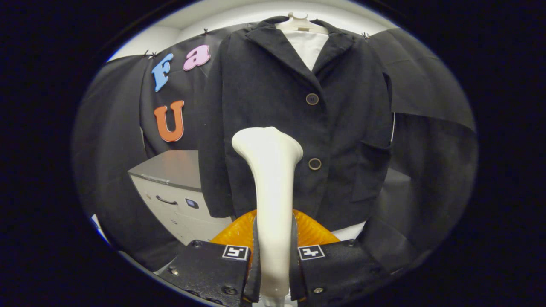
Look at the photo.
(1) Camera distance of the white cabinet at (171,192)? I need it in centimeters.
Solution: Estimated at 30.5 centimeters.
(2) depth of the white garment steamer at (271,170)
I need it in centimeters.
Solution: Somewhere near 11.9 centimeters.
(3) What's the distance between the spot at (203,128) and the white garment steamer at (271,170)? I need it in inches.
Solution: Straight line: 7.7 inches.
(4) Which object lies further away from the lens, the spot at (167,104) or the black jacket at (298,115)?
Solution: Farther: the spot at (167,104)
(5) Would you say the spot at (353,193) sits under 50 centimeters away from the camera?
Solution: Yes.
